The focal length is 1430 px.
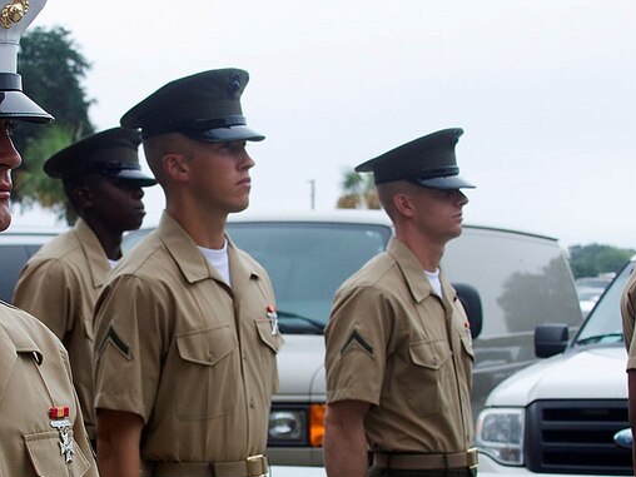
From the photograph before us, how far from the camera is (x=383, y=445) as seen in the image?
488cm

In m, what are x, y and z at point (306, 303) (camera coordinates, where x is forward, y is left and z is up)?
(8.82, 0.07, -0.40)

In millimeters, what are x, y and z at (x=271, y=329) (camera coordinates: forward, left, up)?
(4522, 149, -290)

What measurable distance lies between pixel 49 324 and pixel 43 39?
182 ft

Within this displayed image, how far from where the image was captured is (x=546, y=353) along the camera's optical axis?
7.98 meters

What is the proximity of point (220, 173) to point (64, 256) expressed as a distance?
3.80ft

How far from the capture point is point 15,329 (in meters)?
2.64

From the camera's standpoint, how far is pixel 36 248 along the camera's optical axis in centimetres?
987

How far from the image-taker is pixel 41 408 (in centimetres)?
254

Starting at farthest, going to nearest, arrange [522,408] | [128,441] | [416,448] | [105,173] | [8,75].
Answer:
1. [522,408]
2. [105,173]
3. [416,448]
4. [128,441]
5. [8,75]

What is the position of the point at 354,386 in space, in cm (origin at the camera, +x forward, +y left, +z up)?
(479, -12, -50)

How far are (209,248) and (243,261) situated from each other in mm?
124

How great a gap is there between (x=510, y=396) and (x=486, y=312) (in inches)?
123

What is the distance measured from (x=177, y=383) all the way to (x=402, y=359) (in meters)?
1.01

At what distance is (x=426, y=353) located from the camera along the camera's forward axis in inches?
195

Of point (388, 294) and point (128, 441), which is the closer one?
point (128, 441)

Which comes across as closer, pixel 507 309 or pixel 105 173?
pixel 105 173

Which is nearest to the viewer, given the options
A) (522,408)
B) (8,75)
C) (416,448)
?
(8,75)

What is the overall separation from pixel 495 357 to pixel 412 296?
18.2ft

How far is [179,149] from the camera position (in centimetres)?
462

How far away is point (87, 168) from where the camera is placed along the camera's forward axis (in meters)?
5.82

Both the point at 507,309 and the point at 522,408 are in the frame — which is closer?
the point at 522,408

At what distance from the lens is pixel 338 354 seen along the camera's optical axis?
16.1 ft
